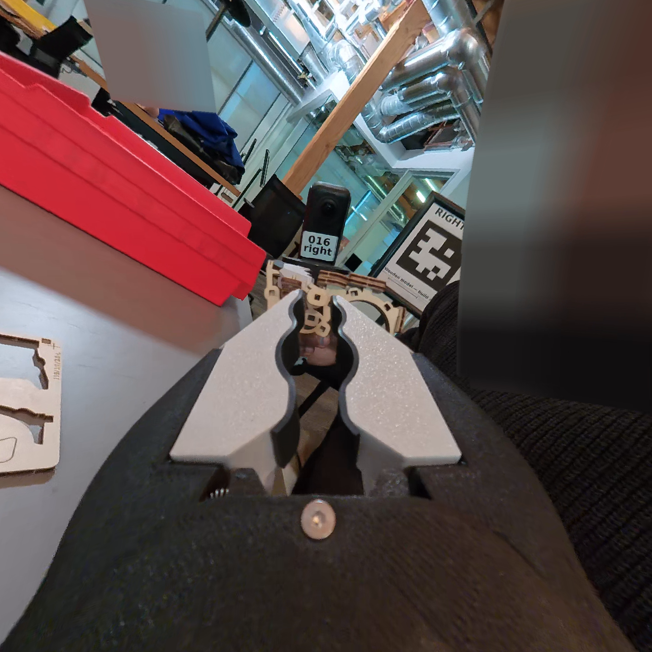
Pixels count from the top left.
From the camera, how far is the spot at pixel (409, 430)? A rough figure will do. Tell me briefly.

Seen from the camera, the spot at pixel (409, 430) lies at a depth of 7 cm.

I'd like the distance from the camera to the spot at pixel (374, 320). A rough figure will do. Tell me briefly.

The estimated depth of the spot at pixel (374, 320) from the camera is 33 cm.

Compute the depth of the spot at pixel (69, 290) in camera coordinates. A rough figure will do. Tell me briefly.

Looking through the camera, the spot at pixel (69, 290) is about 23 cm away.

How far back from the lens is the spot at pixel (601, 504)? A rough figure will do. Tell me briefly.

The distance from the camera to the spot at pixel (601, 504) is 15 cm.

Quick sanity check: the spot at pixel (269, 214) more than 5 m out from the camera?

no

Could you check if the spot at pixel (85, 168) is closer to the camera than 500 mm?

yes

